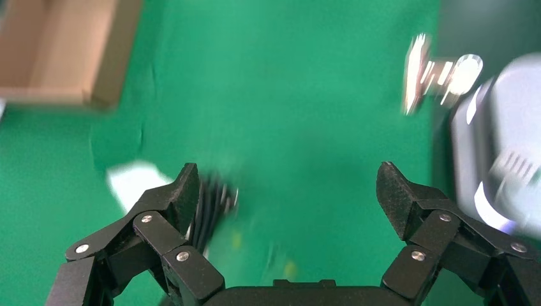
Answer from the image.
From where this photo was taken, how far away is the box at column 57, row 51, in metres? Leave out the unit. 0.435
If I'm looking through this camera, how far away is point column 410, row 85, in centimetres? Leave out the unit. 31.3
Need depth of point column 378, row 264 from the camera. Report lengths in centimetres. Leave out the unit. 28.7
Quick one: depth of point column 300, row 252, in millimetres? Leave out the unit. 304
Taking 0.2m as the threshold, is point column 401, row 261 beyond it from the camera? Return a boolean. False
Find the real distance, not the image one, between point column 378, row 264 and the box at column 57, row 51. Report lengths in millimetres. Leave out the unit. 549
